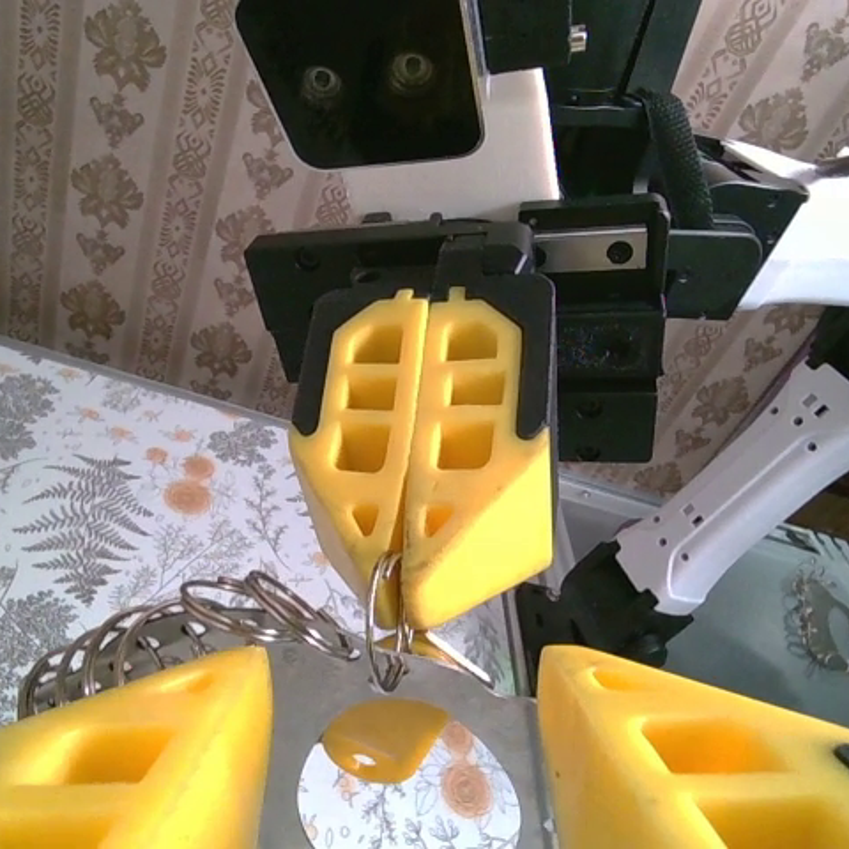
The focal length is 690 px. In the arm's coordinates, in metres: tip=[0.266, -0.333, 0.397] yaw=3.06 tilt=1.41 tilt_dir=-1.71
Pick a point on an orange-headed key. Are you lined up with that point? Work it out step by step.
Orange-headed key: pixel (384, 740)
Going straight down, the gripper lands: below the picture
Gap right in the picture ≈ 0.011 m
Gap up in the picture ≈ 0.018 m
Picture right, in the arm's axes = (cos(yaw), sin(yaw)) = (cos(3.06), sin(3.06)) = (-0.997, 0.082)
Picture up, in the arm's axes = (-sin(yaw), cos(yaw)) = (-0.082, -0.997)
Move = gap right · picture right + gap up · picture up = 0.011 · (-0.997, 0.082) + 0.018 · (-0.082, -0.997) = (-0.012, -0.017) m
Target = tip + move = (0.266, -0.333) + (-0.012, -0.017) = (0.254, -0.350) m
Length of the move = √((-0.012)² + (-0.017)²) = 0.021 m
Lined up (within 0.02 m)? 0.021 ≥ 0.02, so no
